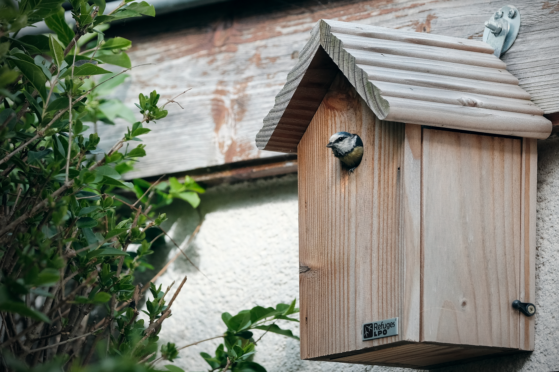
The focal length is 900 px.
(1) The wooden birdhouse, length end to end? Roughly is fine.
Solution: about 28 cm
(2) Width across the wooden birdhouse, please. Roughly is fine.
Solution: about 19 cm
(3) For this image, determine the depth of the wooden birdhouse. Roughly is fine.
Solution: about 71 cm
